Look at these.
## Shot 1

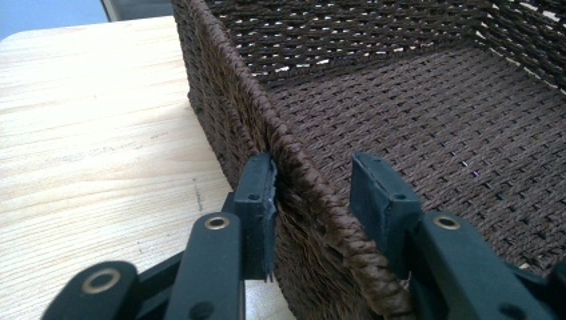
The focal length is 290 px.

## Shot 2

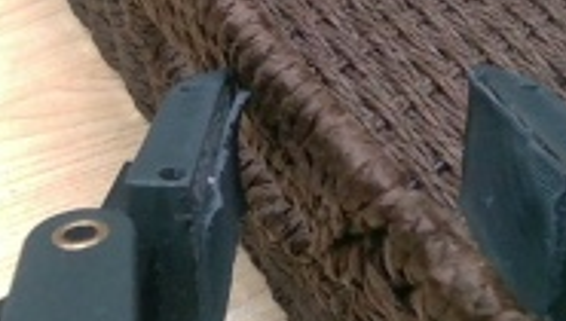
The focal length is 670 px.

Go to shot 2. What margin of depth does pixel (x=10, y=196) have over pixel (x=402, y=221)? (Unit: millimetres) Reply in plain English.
By about 143 mm.
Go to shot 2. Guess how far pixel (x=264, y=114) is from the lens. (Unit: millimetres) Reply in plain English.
Somewhere near 97 mm.
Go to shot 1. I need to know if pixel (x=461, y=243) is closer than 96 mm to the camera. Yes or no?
yes
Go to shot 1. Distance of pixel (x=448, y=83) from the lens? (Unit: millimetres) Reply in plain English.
Roughly 306 mm from the viewpoint.
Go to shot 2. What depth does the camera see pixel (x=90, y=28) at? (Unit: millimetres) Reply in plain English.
I'd say 248 mm.
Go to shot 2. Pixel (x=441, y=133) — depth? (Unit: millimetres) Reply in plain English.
219 mm, roughly.
